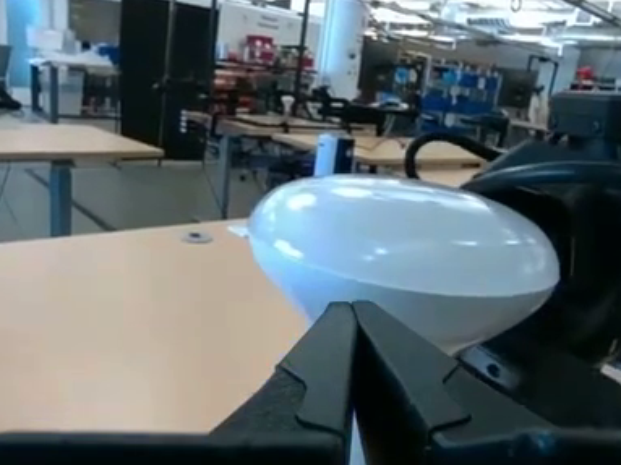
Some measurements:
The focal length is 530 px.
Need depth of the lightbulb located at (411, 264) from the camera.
around 0.14 m

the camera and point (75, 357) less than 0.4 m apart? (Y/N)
N

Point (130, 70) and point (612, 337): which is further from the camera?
point (130, 70)

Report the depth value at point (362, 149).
around 2.63 m

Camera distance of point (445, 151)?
around 2.92 m

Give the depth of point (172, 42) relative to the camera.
around 3.56 m

